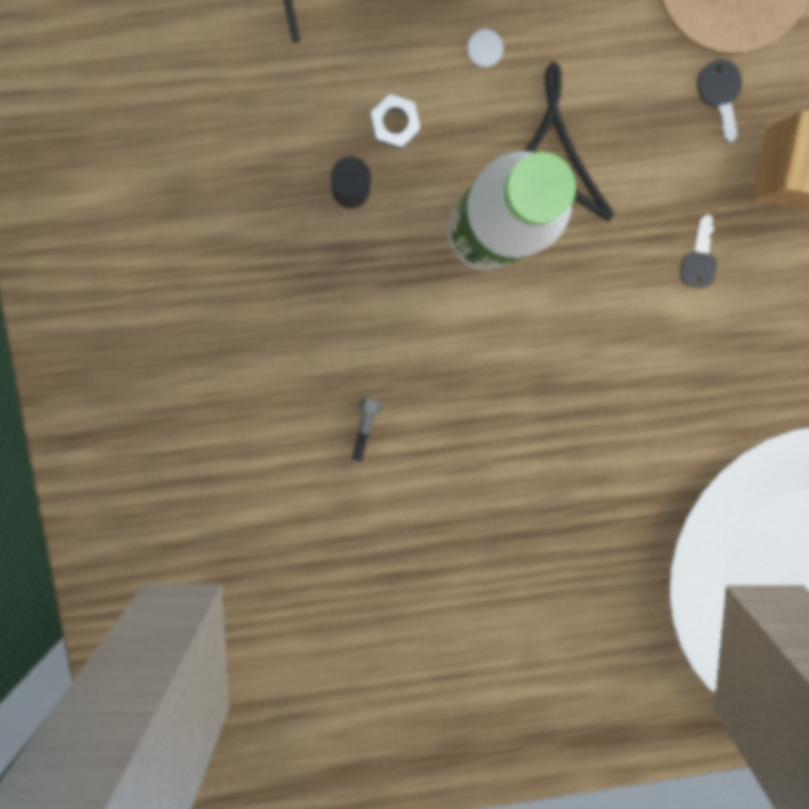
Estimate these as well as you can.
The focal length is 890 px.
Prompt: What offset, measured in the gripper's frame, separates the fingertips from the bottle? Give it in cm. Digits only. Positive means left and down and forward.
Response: -3.5, -7.1, 28.2

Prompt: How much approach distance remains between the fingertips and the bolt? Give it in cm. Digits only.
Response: 40.2

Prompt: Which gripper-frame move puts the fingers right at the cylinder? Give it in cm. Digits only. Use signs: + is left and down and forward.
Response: 4.4, -8.7, 38.8

